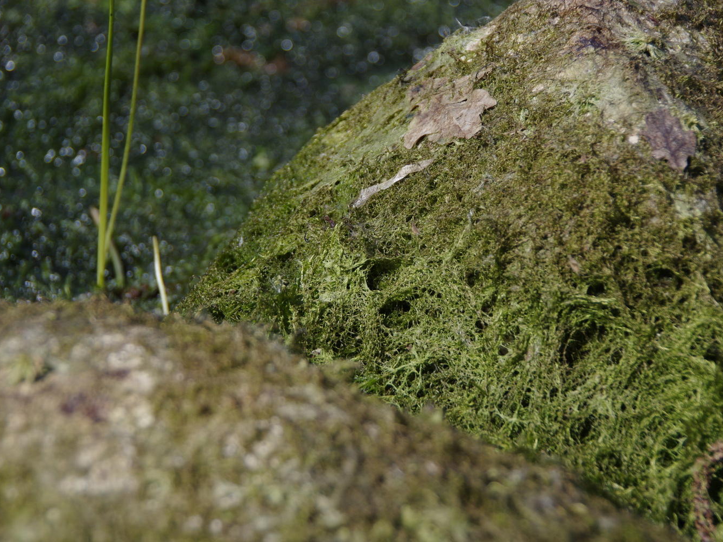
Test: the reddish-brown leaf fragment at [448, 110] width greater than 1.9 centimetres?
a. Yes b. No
a
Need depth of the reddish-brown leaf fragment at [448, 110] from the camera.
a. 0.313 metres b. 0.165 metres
a
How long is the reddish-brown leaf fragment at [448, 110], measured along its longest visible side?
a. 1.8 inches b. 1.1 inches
a
